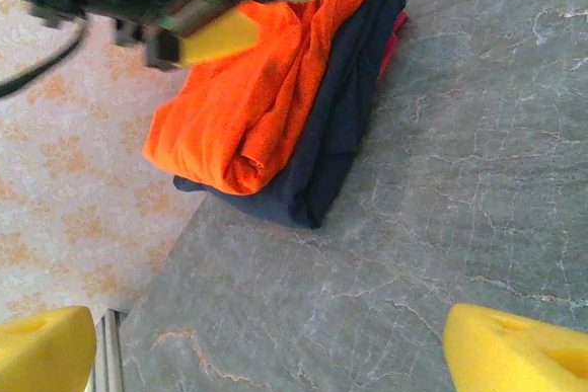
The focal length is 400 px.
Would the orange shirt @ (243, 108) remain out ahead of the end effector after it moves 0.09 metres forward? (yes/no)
yes
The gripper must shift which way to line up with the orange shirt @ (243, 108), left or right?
left
